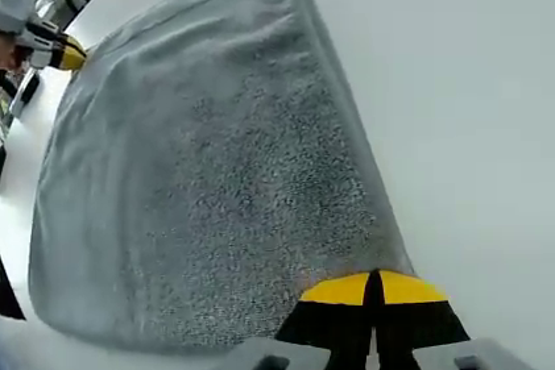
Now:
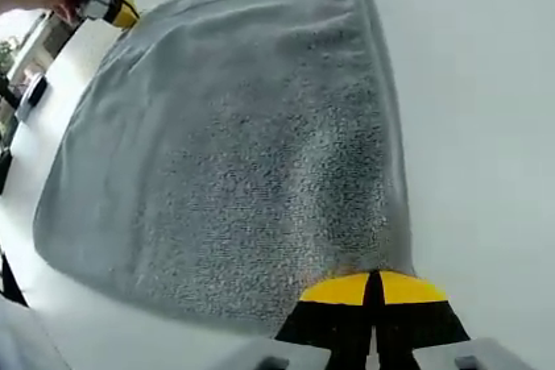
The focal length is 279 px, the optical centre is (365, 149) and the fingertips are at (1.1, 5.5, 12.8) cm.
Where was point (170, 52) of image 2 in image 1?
[119, 87]
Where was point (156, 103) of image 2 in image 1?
[117, 142]
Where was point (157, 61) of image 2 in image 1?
[109, 99]
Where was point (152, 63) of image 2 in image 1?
[105, 102]
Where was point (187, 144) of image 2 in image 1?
[155, 178]
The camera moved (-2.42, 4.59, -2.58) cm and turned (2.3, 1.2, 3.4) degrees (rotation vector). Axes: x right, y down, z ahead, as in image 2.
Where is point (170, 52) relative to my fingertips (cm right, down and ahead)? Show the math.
Match in image 1: (119, 87)
Lens distortion: too large to triangulate
Estimated depth ≈ 19.9 cm
Right of the camera ≈ -17.9 cm
Down from the camera ≈ -9.0 cm
From the fingertips = (right, down, depth) − fingertips = (-17.9, -9.0, 19.9) − (1.1, 5.5, 12.8) = (-19.0, -14.5, 7.1) cm
Between the fingers? no
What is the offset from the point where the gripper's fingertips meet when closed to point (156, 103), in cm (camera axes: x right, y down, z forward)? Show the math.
Match in image 1: (117, 142)
Lens distortion: too large to triangulate
Estimated depth ≈ 17.3 cm
Right of the camera ≈ -16.6 cm
Down from the camera ≈ -3.7 cm
From the fingertips = (right, down, depth) − fingertips = (-16.6, -3.7, 17.3) − (1.1, 5.5, 12.8) = (-17.7, -9.2, 4.5) cm
Between the fingers? no
